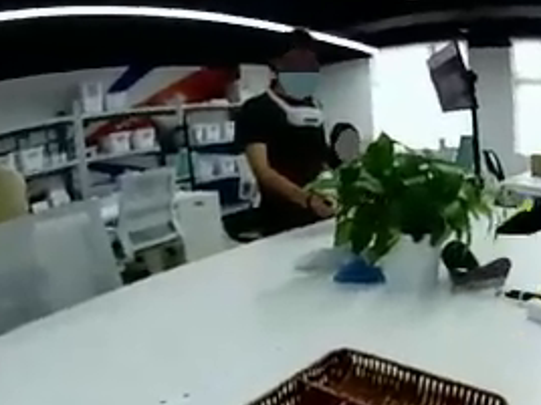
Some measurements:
Distance of point (71, 160) relative to point (273, 260)? Measure in m. A rough figure will do.

4.3 meters

How much distance separates the camera from point (235, 258)? Measure in m. A rough figure will do.

1.3 meters

Work out which of point (273, 260) and point (219, 170) is closer to the camera.

point (273, 260)

